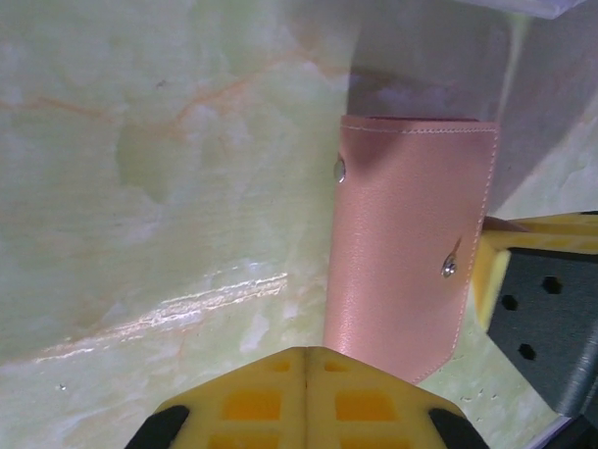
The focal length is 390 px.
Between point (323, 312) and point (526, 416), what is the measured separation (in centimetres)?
24.2

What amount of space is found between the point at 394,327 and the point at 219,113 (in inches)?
3.83

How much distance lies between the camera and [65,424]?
0.103 m

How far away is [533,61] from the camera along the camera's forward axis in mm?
169

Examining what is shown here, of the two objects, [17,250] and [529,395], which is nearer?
[17,250]

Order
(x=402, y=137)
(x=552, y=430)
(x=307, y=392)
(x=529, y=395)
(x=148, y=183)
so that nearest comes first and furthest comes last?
1. (x=307, y=392)
2. (x=148, y=183)
3. (x=402, y=137)
4. (x=529, y=395)
5. (x=552, y=430)

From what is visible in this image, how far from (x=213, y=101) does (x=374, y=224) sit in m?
0.062

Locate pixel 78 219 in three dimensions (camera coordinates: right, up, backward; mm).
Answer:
(-52, 1, -91)

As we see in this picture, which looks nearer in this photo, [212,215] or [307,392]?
[307,392]

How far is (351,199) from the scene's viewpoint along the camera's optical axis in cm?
12.3

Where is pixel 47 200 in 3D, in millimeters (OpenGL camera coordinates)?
(-57, 5, -87)

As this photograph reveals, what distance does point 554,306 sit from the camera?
0.119 meters

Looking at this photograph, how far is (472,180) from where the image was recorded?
145mm

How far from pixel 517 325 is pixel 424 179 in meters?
0.061

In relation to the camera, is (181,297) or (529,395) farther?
(529,395)

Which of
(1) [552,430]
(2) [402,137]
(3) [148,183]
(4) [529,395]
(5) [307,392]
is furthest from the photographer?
(1) [552,430]

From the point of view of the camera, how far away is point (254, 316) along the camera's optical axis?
0.126m

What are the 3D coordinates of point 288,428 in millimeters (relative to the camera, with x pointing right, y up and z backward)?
(-2, -31, -59)

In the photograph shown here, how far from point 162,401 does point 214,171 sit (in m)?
0.071

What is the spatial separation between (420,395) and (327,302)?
69mm

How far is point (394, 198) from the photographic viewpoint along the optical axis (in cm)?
12.5

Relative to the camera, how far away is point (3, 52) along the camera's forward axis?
7.6 centimetres

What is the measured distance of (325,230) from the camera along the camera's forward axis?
132 mm
